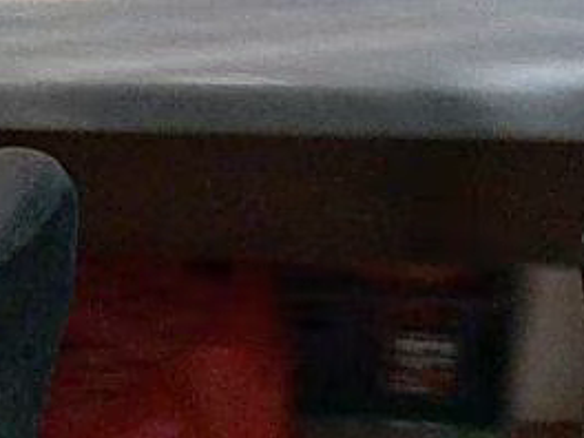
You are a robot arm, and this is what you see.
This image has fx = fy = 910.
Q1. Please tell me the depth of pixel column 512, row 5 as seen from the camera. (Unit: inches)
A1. 10.0 inches

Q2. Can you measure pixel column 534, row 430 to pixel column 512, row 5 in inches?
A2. 32.8 inches

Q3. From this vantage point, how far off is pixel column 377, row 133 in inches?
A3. 9.2 inches

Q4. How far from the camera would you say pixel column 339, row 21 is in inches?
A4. 10.0 inches

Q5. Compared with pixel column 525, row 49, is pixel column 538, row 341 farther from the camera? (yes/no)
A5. Yes

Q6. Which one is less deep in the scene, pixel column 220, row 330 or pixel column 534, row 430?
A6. Pixel column 220, row 330

